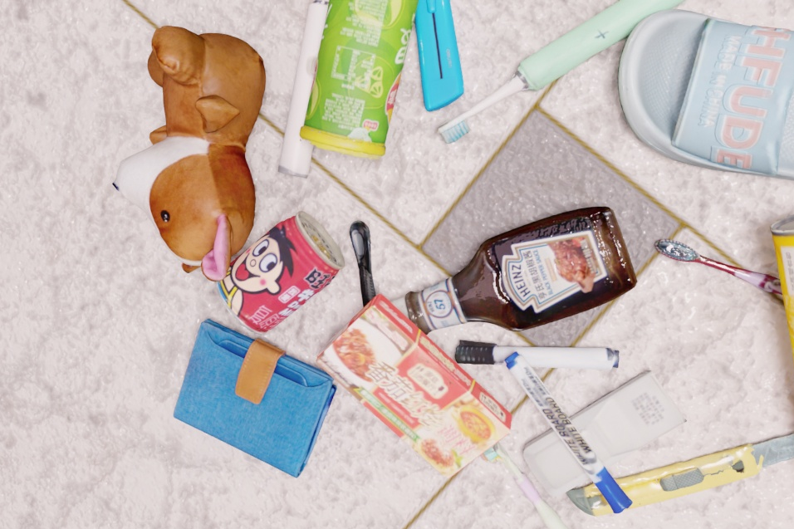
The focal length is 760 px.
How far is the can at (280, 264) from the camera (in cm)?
64.1
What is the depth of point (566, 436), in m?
0.590
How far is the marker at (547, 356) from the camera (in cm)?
62.1
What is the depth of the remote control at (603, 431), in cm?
61.2
